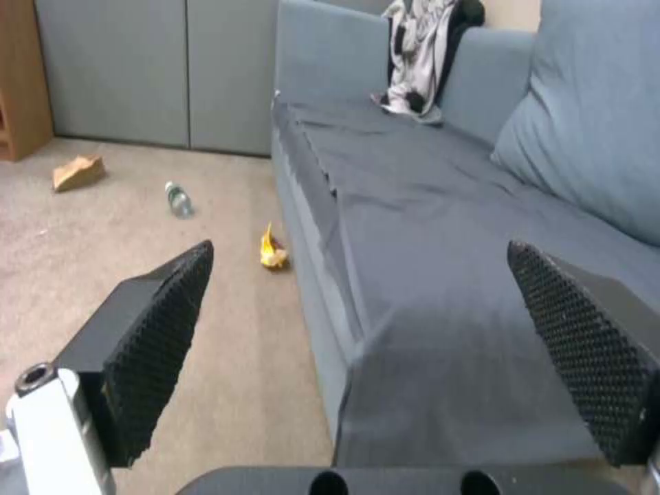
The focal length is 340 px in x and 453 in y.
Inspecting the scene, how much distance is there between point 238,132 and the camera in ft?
5.64

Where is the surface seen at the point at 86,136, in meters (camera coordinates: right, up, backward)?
(-1.168, 0.399, -1.593)

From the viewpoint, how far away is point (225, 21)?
1.52 metres

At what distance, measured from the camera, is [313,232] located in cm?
60.4

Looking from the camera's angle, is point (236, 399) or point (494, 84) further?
point (494, 84)

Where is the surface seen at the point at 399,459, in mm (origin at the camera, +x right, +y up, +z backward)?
(86, -198, -413)

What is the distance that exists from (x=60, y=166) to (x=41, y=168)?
0.06 m

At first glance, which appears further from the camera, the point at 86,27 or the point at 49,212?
the point at 86,27

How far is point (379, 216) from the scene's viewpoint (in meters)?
0.51

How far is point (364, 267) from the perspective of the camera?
409 millimetres

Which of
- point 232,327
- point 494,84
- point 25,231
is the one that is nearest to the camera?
point 232,327

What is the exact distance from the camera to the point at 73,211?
104.2 centimetres

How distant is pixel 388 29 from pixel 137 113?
1.22 meters

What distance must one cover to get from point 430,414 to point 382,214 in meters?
0.23

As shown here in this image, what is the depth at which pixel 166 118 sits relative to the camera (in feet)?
5.35

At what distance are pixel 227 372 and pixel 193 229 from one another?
0.53 m

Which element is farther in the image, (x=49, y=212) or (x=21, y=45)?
(x=21, y=45)

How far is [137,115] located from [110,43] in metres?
0.24

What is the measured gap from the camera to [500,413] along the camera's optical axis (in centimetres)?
43.2

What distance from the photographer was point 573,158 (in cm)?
76.1

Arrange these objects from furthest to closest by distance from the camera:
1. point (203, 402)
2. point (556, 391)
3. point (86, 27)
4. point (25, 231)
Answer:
point (86, 27)
point (25, 231)
point (203, 402)
point (556, 391)

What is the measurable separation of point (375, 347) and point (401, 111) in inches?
44.85

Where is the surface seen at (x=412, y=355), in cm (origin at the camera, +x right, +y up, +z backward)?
(9.0, -8.9, -36.7)
